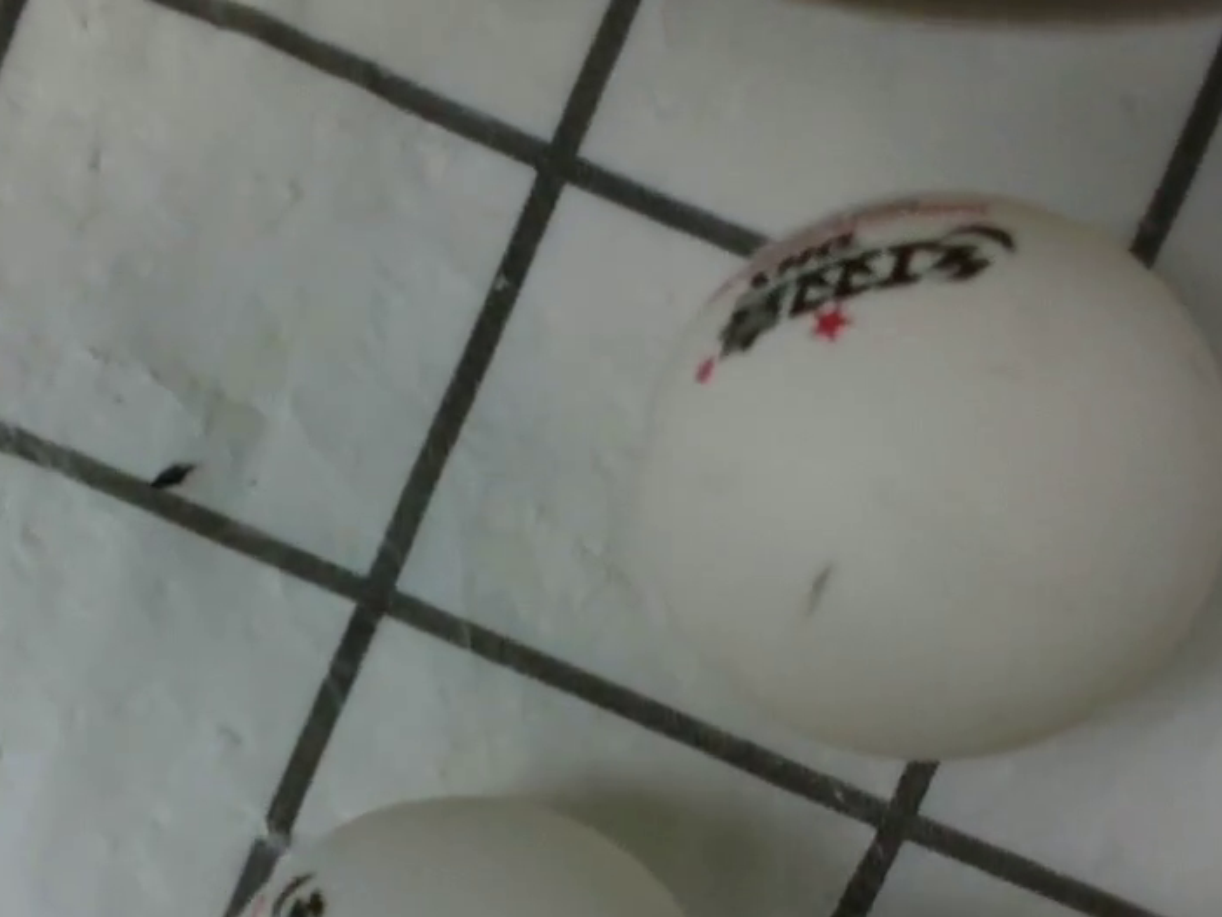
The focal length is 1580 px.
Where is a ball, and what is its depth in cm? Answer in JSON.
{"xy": [931, 494], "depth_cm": 9.8}
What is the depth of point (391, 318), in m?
0.133
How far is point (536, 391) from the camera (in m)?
0.134
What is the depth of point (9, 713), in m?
0.135
